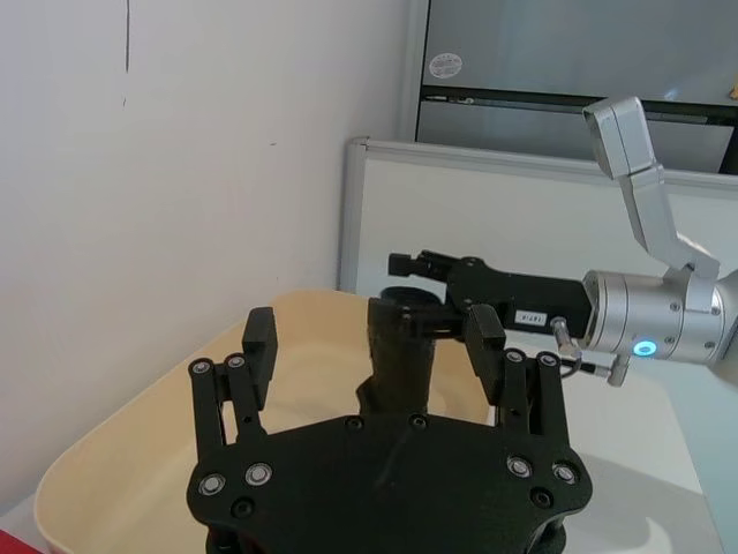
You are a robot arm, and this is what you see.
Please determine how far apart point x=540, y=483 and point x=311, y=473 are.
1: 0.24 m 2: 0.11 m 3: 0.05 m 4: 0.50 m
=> 3: 0.05 m
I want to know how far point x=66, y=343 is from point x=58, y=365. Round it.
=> 0.02 m
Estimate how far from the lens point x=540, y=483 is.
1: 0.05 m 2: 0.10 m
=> 2: 0.10 m
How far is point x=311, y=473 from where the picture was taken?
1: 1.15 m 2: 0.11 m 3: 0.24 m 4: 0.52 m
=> 2: 0.11 m
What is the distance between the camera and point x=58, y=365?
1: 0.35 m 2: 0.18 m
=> 1: 0.35 m
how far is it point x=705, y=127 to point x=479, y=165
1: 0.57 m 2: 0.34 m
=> 1: 0.57 m
